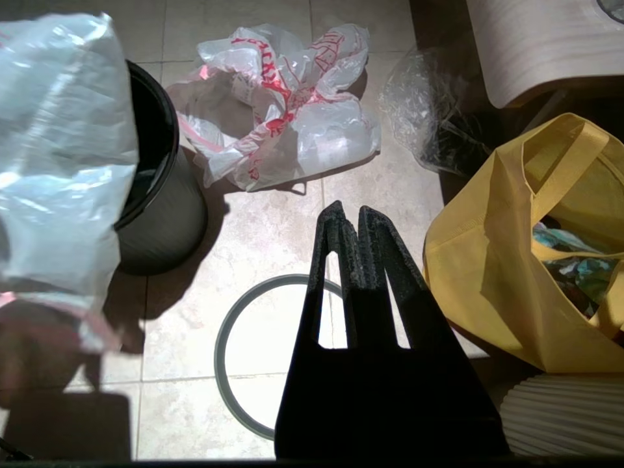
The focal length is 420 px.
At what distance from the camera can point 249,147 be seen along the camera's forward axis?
0.60 meters

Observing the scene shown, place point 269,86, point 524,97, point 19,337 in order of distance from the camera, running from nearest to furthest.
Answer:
1. point 524,97
2. point 269,86
3. point 19,337

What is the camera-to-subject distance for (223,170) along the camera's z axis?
0.66 meters

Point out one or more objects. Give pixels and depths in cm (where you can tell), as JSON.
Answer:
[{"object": "new bag", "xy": [23, 162]}, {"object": "full bag", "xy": [282, 103], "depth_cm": 54.4}, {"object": "bin", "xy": [155, 195], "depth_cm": 47.9}, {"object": "ring", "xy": [231, 364]}]

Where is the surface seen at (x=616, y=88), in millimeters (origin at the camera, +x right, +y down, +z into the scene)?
(273, -131, 363)

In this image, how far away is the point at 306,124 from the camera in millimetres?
712

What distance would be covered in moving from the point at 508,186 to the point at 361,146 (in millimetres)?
306

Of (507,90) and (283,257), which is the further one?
(283,257)

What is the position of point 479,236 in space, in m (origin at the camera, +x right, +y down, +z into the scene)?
(0.223, 0.004, 0.550)

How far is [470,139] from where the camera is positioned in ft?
2.32

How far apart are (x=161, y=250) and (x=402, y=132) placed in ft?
1.56

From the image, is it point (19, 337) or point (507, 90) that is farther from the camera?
point (19, 337)

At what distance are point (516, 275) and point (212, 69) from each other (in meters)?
0.49

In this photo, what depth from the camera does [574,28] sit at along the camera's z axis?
14.45 inches

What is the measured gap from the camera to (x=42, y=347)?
0.68 metres

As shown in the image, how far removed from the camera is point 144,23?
85.4cm

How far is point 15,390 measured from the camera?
2.151ft

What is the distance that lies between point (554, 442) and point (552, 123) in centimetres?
31.4
